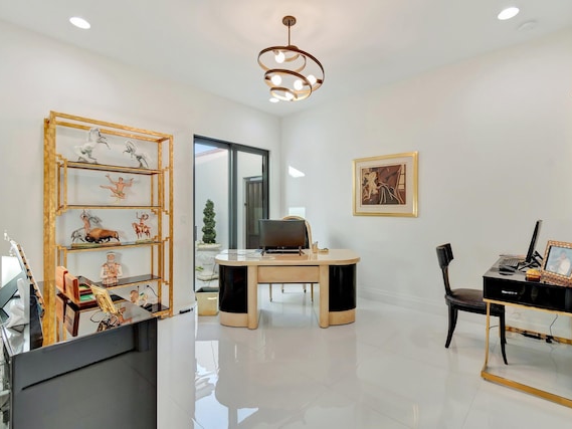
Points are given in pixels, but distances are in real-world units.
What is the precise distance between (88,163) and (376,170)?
3335 mm

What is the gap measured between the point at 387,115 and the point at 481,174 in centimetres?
140

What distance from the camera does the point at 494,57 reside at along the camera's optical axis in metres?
3.11

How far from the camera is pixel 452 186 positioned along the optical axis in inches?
135

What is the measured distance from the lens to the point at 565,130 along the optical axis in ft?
8.89

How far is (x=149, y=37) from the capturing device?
118 inches

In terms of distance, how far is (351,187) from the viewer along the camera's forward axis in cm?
439

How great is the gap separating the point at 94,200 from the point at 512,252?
4.44 metres

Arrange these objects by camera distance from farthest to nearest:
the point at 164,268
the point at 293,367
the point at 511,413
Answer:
the point at 164,268
the point at 293,367
the point at 511,413

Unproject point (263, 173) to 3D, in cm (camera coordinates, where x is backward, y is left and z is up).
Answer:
(-529, 37, 72)

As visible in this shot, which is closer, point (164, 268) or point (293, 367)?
point (293, 367)

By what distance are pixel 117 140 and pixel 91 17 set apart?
3.96 ft

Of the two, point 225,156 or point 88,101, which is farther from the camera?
point 225,156

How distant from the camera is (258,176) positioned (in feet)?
17.2

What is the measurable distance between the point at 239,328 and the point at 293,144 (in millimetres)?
3145

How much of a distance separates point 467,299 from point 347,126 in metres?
2.84

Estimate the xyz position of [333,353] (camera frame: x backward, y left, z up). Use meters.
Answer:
(-2.65, -0.42, -1.22)

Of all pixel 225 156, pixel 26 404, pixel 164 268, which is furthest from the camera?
pixel 225 156

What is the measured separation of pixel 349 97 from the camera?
4.38 m

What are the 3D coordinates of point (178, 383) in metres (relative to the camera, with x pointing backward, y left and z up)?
(-2.31, 0.80, -1.26)

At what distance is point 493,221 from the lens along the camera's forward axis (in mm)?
3140

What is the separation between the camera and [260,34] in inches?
114

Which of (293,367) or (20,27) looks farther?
(20,27)
